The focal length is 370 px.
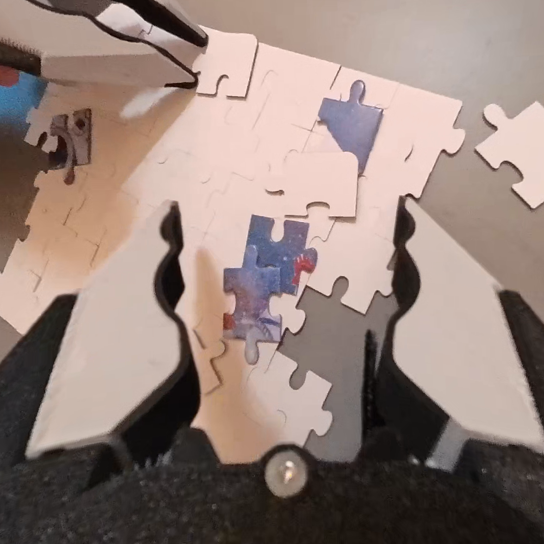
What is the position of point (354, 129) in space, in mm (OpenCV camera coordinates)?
(36, -62, 152)

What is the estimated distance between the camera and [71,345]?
0.079 meters

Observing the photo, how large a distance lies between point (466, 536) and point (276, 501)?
0.024 metres

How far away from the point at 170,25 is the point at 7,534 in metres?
0.190

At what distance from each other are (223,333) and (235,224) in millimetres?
50

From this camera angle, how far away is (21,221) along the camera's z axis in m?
0.219

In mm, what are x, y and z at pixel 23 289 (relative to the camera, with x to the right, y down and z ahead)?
(-137, 7, 217)

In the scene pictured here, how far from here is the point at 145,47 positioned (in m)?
0.154

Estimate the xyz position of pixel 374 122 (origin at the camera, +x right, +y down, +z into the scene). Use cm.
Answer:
(4.4, -6.5, 15.0)

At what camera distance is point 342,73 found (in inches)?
6.15

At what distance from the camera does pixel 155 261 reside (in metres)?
0.100

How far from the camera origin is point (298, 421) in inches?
6.33

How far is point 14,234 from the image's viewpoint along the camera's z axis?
0.221m

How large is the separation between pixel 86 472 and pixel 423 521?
0.157 feet

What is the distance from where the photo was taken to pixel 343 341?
0.508ft

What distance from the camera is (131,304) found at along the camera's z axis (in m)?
0.088
